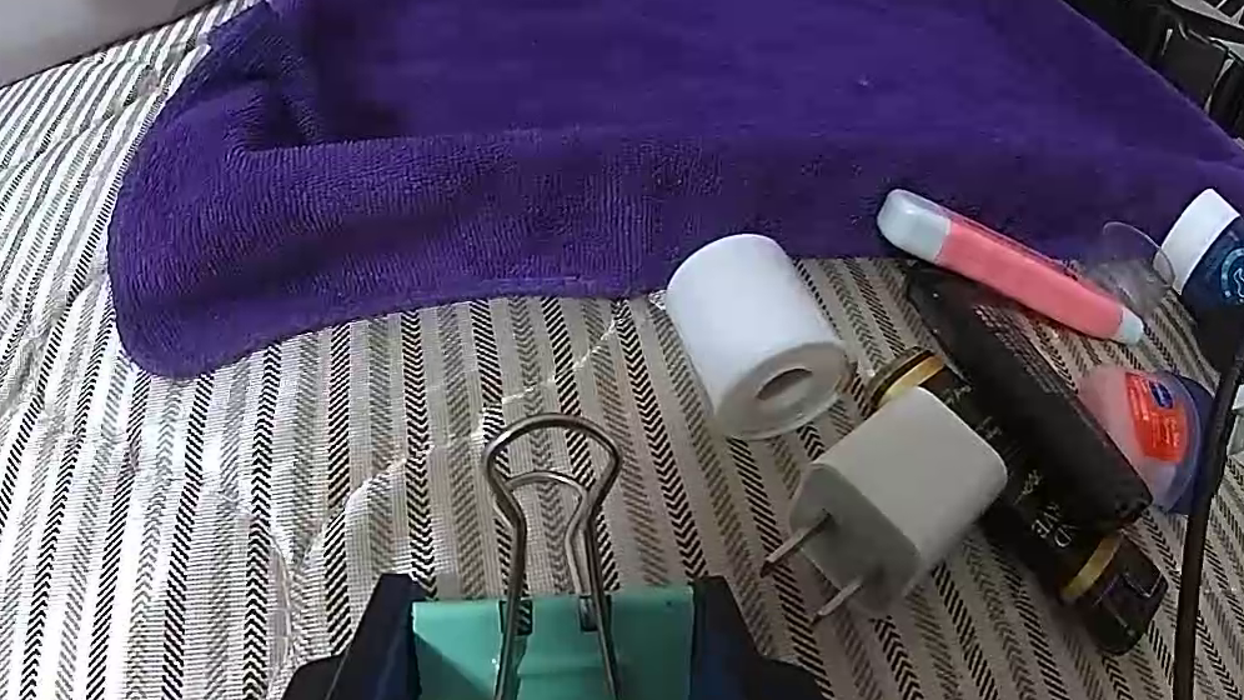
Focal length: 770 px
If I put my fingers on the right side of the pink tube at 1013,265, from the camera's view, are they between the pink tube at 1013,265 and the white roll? No
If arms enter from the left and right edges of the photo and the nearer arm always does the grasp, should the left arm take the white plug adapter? No
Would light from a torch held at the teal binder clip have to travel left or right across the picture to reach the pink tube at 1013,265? Right
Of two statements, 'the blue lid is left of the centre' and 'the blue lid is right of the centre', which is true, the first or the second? The second
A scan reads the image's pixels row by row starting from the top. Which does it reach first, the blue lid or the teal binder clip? The blue lid
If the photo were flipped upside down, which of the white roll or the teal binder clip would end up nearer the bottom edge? The white roll
